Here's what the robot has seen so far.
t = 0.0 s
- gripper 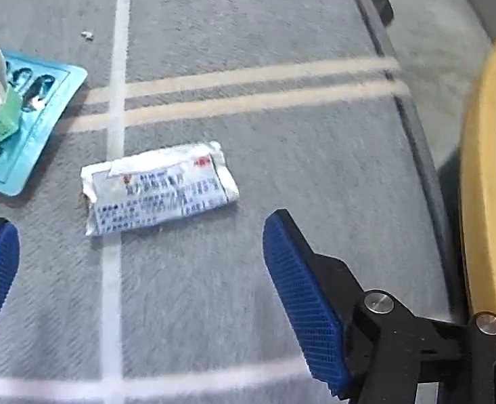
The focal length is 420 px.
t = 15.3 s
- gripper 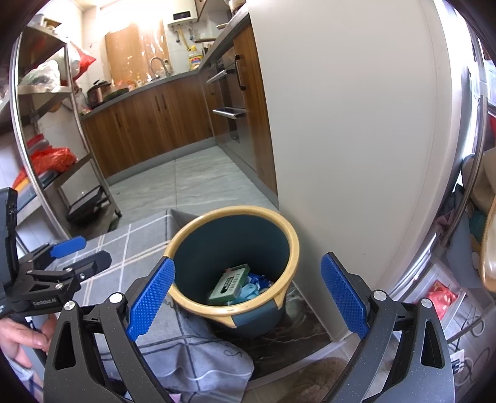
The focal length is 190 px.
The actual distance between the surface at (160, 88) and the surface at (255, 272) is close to 168cm.
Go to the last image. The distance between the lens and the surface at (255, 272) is 50cm.
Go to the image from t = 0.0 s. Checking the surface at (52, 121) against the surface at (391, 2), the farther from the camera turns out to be the surface at (391, 2).
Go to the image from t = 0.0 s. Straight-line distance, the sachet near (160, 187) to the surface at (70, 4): 13cm.
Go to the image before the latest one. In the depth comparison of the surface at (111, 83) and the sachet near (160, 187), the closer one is the sachet near (160, 187).
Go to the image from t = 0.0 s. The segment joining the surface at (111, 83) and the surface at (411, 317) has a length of 16cm.
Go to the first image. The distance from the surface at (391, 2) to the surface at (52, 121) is 57cm.
